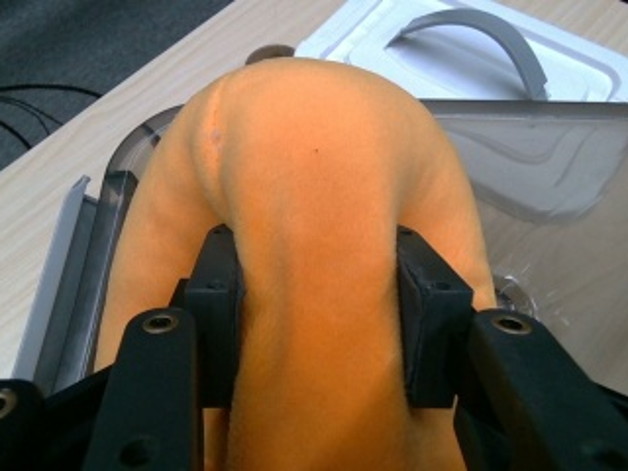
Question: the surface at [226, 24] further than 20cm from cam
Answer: yes

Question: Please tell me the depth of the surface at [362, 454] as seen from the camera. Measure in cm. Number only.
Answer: 8.1

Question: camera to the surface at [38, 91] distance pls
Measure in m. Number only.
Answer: 1.153

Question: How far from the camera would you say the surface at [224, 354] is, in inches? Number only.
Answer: 3.0

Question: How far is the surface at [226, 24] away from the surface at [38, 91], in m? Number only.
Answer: 1.082

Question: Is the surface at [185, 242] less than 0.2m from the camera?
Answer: yes

